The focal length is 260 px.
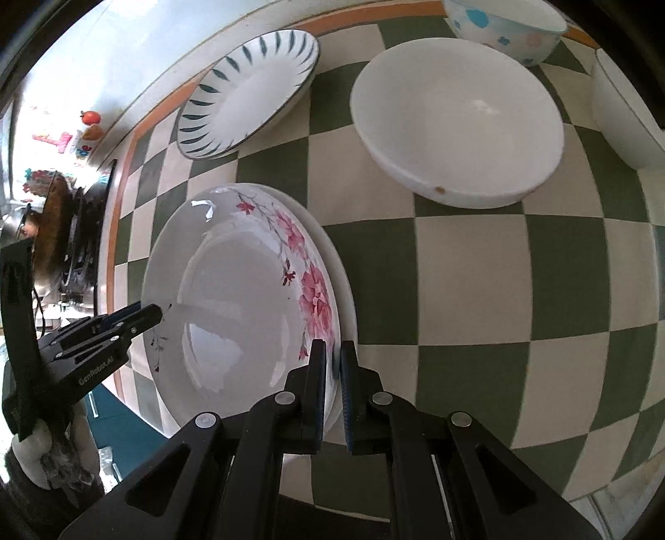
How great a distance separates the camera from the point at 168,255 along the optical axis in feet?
0.600

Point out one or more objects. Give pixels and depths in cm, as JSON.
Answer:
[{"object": "plain white bowl", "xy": [457, 121], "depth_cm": 12.3}, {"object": "blue-leaf plate", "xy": [249, 94], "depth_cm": 21.0}]

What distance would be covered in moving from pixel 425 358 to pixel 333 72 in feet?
0.807

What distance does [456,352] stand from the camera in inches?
5.39

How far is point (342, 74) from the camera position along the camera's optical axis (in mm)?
172

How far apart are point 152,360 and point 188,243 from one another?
0.111 m

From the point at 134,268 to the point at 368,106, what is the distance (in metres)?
0.336

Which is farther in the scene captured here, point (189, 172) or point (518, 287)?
point (189, 172)

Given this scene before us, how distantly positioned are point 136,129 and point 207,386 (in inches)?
20.30

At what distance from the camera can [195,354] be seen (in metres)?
0.193

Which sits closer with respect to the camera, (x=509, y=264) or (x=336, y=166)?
(x=509, y=264)

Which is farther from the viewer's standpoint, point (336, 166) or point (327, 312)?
point (336, 166)

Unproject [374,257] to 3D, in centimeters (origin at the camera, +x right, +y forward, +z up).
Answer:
(2.7, 15.9, 1.5)

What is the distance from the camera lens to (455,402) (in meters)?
0.135

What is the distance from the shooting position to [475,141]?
0.388 feet

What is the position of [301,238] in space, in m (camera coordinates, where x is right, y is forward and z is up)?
(-0.015, 0.130, 0.023)

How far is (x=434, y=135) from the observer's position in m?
0.126

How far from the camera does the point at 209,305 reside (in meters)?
0.186
